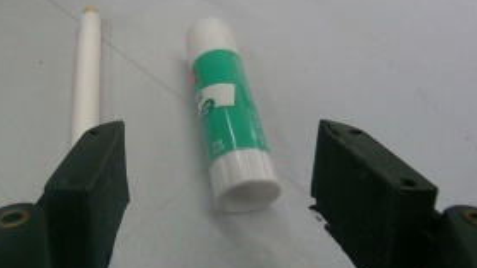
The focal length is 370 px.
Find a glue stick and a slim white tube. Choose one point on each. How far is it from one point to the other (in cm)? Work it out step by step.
Glue stick: at (245, 180), depth: about 13.1 cm
Slim white tube: at (86, 96), depth: about 18.0 cm
Gap in the image plane: about 7.7 cm
Depth gap = 18.0 - 13.1 = 4.9 cm
Distance = sqrt(gap in the image plane^2 + depth gap^2) = sqrt(7.7^2 + 4.9^2) = 9.1 cm
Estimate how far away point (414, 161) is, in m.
0.160
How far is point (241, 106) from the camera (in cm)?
15.1
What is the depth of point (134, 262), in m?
0.140
